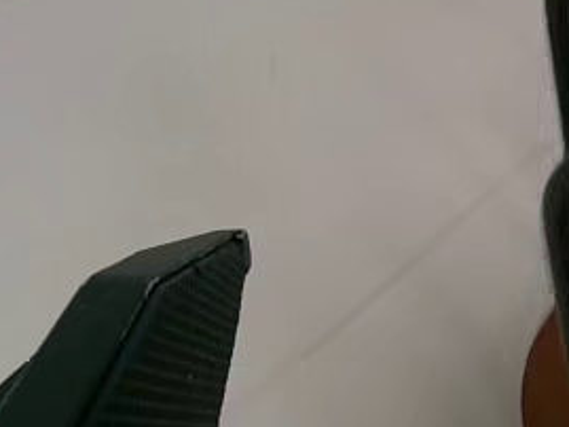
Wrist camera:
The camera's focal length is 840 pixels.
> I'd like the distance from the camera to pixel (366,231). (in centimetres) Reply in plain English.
Somewhere near 28.6cm.
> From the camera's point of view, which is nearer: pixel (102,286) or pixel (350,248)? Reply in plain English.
Looks like pixel (102,286).
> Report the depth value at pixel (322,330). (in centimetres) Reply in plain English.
Its depth is about 26.2cm.
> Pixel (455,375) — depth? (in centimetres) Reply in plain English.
Roughly 23.1cm from the viewpoint.
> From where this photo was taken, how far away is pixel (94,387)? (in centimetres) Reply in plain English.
It's roughly 6.9cm from the lens.
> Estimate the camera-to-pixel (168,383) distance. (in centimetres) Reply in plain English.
Depth: 8.0cm.
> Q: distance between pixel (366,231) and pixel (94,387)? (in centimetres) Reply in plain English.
That's roughly 22.1cm.
